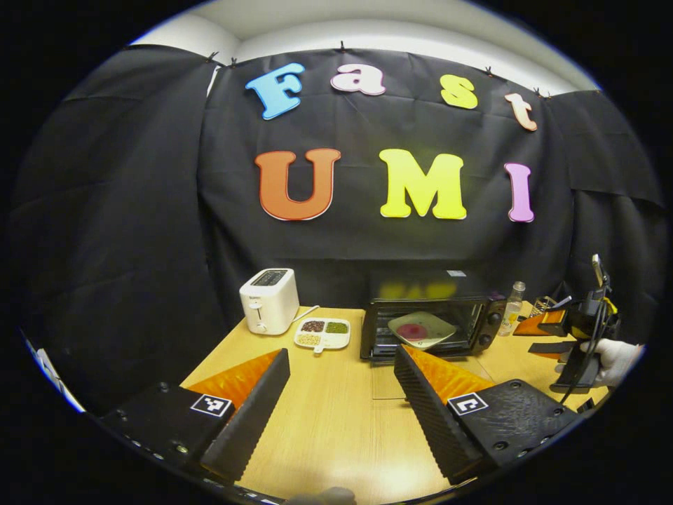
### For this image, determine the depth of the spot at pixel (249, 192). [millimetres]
~761 millimetres

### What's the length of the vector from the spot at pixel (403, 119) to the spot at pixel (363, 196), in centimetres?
~40.1 centimetres

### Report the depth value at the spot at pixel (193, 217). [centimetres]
~69.0 centimetres

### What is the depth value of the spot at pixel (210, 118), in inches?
~25.7 inches

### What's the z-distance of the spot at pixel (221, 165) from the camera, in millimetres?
~711 millimetres

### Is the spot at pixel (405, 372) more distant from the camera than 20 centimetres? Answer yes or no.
No

